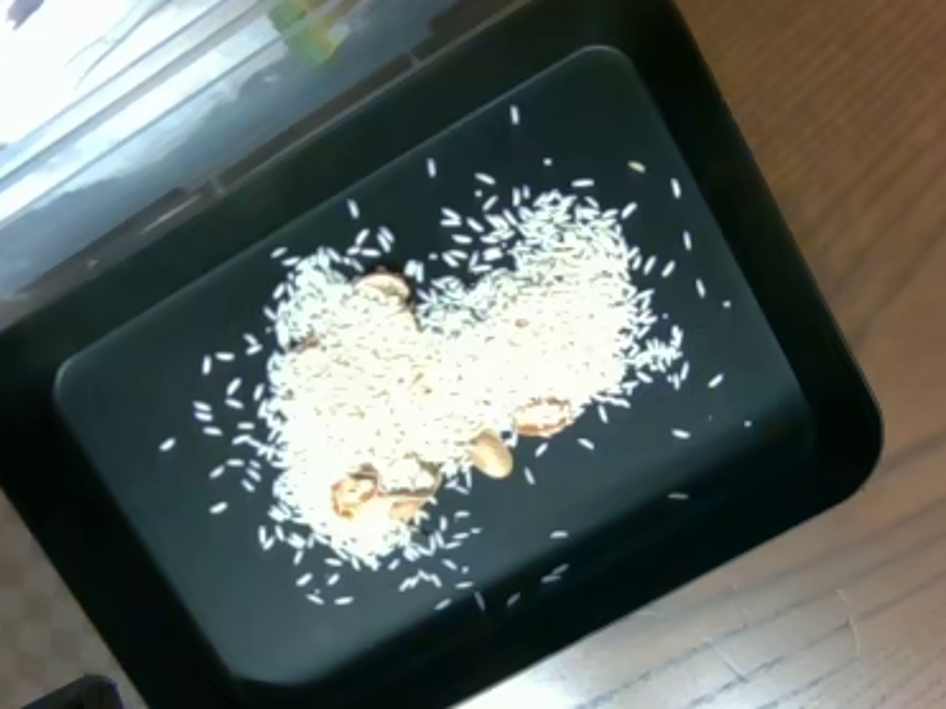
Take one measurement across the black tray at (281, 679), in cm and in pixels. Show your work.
Real size: about 20.1 cm
Edges: (287, 156), (547, 650)
Size in pixels = sqrt((547 - 287)^2 + (650 - 156)^2) = 558 px
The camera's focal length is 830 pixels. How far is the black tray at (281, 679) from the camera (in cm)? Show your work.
Distance from the camera = focal length * real size / size in pixels = 830 * 20.1 / 558 = 29.9 cm
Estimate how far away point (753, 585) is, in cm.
32.2
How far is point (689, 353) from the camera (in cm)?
30.4
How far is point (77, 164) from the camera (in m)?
0.278
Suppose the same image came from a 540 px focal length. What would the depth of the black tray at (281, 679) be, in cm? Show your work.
Distance from the camera = focal length * real size / size in pixels = 540 * 20.1 / 558 = 19.5 cm
